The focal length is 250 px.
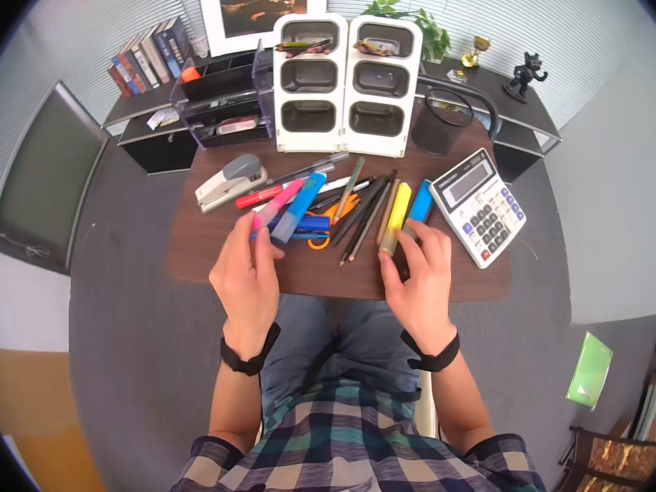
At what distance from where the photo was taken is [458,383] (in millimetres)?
285

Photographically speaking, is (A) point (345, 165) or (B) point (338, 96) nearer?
(B) point (338, 96)

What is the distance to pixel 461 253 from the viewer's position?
0.370 metres

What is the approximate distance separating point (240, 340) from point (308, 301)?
304 mm

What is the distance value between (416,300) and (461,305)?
3.050 feet

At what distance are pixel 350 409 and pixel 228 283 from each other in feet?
0.866

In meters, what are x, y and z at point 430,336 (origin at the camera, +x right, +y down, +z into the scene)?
(0.131, 0.116, 0.288)

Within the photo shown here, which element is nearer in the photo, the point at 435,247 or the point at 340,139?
the point at 435,247

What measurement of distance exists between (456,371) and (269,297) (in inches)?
10.69

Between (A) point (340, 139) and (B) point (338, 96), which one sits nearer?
(B) point (338, 96)

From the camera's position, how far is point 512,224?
1.179 ft

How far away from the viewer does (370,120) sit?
0.429 meters

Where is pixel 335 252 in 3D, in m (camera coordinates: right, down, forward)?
(0.010, 0.009, 0.360)

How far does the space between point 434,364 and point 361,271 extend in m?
0.169

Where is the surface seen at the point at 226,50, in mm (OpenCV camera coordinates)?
(-468, -876, 809)

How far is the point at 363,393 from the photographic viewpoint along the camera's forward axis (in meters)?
0.408

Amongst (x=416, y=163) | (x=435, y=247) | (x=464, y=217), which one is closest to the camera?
(x=435, y=247)

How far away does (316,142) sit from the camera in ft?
1.245

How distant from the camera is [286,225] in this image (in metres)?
0.332

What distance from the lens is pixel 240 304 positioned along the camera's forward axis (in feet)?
0.813

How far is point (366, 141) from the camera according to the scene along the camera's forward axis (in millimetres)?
376

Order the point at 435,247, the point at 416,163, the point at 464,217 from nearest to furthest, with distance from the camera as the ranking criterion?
the point at 435,247
the point at 464,217
the point at 416,163

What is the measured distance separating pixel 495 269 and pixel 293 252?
350mm
